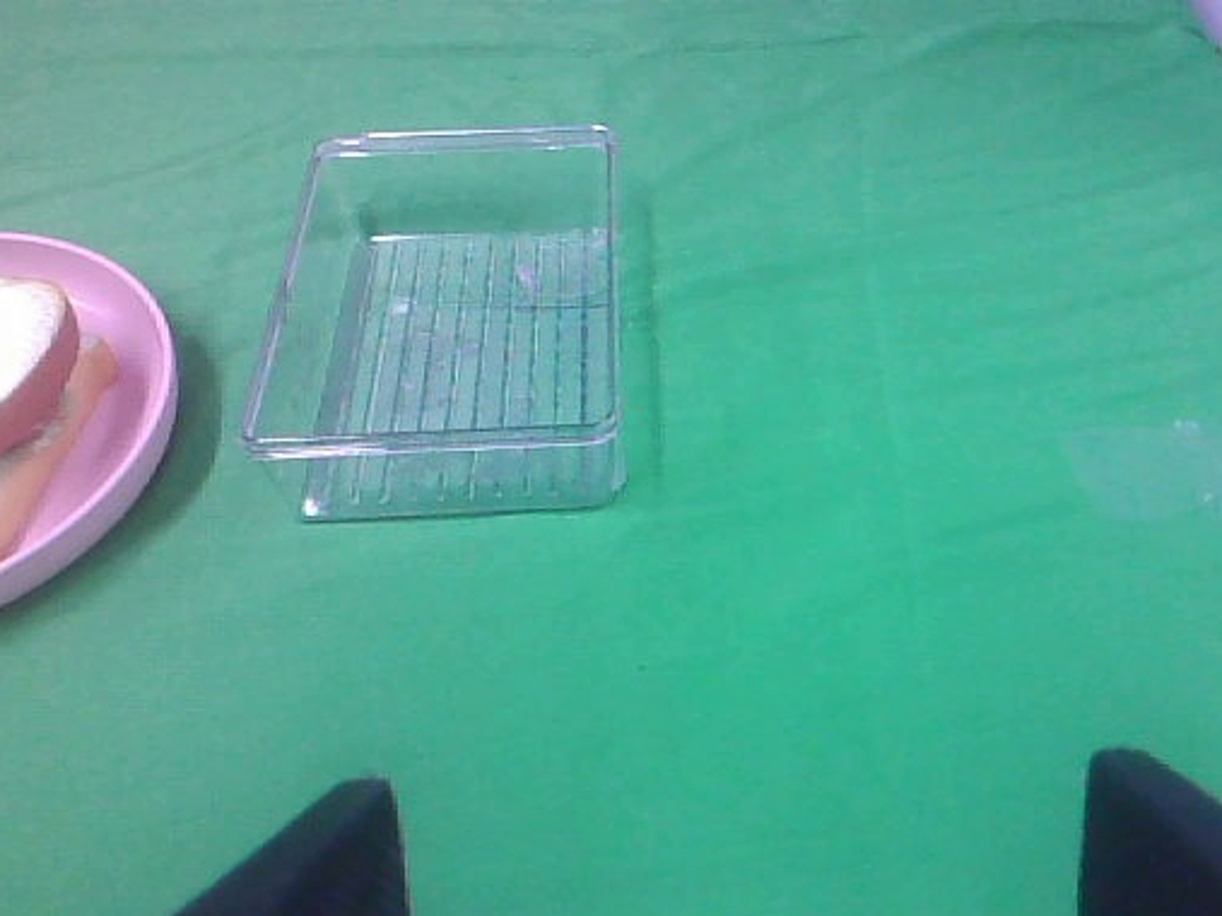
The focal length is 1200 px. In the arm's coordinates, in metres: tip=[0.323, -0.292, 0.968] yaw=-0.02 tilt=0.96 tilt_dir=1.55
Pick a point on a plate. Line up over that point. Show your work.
Plate: pixel (136, 423)
Spot straight below the gripper: below the picture
Error right in the picture ≈ -0.222 m
Error up in the picture ≈ 0.266 m
Picture right, in the arm's axes = (cos(yaw), sin(yaw)) = (cos(-0.02), sin(-0.02)) = (1.000, -0.020)
Picture up, in the arm's axes = (-sin(yaw), cos(yaw)) = (0.020, 1.000)
Move = error right * picture right + error up * picture up = -0.222 * (1.000, -0.020) + 0.266 * (0.020, 1.000) = (-0.217, 0.270) m
Target = tip + move = (0.323, -0.292) + (-0.217, 0.270) = (0.106, -0.022) m
Distance to move = sqrt((-0.217)^2 + 0.270^2) = 0.346 m
Lined up already (within 0.02 m)? 0.346 >= 0.02, so no
